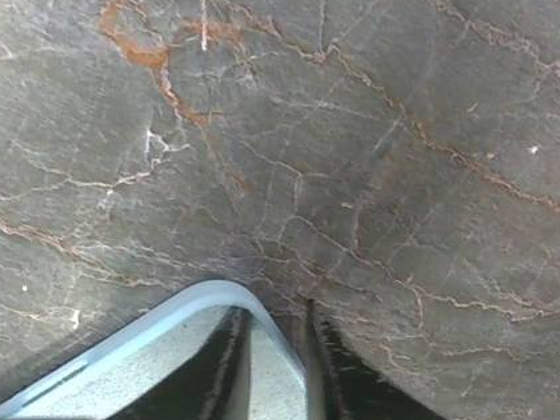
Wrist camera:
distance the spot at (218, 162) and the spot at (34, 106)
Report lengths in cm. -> 4.2 cm
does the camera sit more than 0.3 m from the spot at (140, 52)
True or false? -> False
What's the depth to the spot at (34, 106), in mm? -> 128 mm
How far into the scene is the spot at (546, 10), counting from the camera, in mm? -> 145 mm
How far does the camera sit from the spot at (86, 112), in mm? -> 131 mm
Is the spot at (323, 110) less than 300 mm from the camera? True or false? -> True
